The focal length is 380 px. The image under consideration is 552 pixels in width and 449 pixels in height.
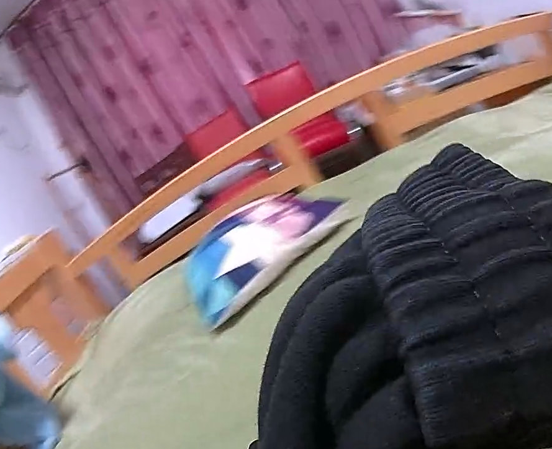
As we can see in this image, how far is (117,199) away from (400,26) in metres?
2.199

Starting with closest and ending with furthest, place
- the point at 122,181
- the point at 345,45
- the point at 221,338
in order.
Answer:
the point at 221,338
the point at 345,45
the point at 122,181

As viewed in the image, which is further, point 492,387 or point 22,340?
point 22,340

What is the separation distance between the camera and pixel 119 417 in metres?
0.595

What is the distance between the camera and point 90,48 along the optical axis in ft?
7.309

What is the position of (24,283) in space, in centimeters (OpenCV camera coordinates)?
(-81.1, 13.6, 102.9)

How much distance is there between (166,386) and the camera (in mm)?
594

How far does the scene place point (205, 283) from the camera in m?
0.708

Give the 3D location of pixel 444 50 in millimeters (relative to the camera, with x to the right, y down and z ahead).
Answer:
(453, -528, 954)

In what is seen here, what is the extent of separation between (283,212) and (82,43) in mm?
2379

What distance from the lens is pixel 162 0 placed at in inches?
84.06

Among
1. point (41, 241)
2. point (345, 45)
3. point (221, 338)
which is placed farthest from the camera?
point (345, 45)

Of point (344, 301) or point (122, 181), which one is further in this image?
point (122, 181)

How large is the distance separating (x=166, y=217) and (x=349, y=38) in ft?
5.068

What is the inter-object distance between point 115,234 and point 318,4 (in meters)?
1.876

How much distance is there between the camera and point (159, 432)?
0.483 meters

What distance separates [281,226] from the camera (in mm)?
744

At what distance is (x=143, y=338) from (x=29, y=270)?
55.7 cm

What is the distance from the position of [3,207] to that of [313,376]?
2.407 meters

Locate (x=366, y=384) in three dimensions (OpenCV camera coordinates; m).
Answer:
(0.017, 0.030, 0.067)

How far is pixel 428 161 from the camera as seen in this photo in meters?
0.848

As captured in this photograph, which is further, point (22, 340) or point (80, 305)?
point (80, 305)

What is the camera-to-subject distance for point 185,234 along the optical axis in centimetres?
117.9
